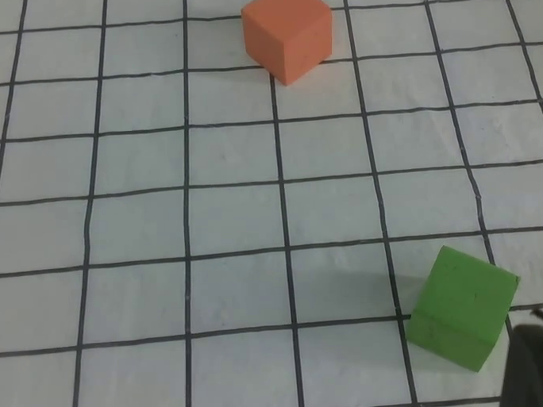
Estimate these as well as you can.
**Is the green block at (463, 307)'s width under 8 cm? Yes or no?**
yes

